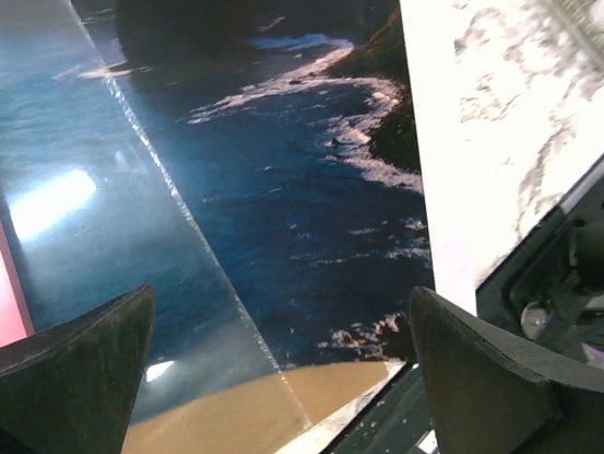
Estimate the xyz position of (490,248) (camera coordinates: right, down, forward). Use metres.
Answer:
(0.145, 0.017, 0.328)

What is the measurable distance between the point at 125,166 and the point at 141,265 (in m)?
0.05

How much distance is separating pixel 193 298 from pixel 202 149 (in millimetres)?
76

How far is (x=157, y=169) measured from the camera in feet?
0.71

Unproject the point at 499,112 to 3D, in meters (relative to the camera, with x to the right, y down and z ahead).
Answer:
(0.158, -0.092, 0.344)

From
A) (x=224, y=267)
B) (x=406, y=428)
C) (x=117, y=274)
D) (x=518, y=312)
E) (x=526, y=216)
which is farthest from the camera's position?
(x=526, y=216)

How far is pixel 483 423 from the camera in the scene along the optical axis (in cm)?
8.9

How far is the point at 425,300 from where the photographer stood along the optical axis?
133mm

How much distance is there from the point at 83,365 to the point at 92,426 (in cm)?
1.6

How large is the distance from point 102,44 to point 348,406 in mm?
241

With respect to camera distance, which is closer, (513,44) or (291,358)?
(291,358)

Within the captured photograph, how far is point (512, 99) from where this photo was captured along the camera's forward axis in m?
0.35

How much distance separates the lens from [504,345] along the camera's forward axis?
0.301 feet

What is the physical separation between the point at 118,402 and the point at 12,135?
0.452 feet

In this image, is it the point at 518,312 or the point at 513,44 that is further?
the point at 513,44

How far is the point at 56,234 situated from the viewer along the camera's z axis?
193mm

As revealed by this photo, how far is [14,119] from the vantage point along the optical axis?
189 mm

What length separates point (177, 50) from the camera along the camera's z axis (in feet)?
0.71

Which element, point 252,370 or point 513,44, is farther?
point 513,44

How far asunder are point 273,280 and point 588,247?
0.27 meters

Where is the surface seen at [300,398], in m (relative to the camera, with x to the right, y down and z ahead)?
(-0.001, 0.100, 0.245)

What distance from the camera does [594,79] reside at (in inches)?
16.09

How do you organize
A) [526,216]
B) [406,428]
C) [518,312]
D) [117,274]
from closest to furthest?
[117,274]
[406,428]
[518,312]
[526,216]
